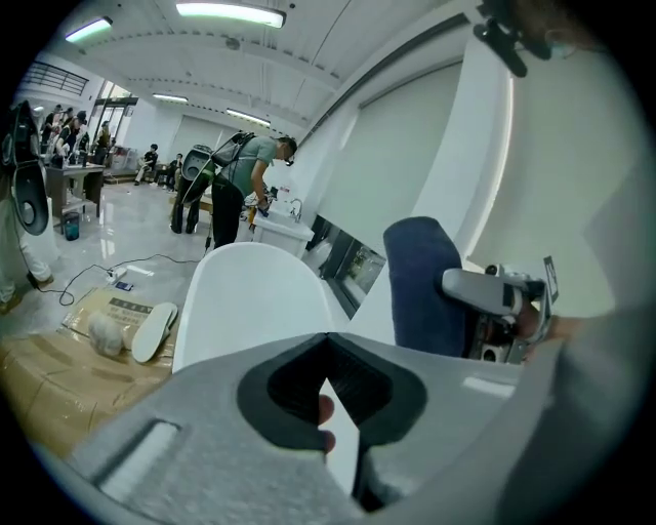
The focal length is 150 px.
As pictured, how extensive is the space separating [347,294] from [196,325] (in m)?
1.085

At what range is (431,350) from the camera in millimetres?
105

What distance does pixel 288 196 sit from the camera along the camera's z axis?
265.5cm

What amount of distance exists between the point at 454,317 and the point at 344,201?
53.87 inches

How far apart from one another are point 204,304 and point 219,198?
91.6 centimetres

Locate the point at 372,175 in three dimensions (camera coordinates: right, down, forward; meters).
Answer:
(0.339, -0.643, 1.071)

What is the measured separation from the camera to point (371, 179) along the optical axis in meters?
1.070

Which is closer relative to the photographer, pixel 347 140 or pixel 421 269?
pixel 421 269

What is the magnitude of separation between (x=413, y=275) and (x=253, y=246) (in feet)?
3.311

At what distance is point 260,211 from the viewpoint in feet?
4.311

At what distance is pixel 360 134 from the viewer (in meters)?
1.401

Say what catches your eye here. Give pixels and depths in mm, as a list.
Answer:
- bathtub (246, 297): 917 mm
- cloth (426, 277): 115 mm
- backpack (234, 149): 982 mm

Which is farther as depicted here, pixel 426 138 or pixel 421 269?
pixel 426 138

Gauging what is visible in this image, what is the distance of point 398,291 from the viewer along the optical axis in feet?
0.413

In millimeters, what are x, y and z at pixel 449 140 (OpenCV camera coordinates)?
(470, -462, 416)

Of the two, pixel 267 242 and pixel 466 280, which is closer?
pixel 466 280

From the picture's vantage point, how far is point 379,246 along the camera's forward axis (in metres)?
0.863

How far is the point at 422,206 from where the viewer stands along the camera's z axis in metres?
0.504
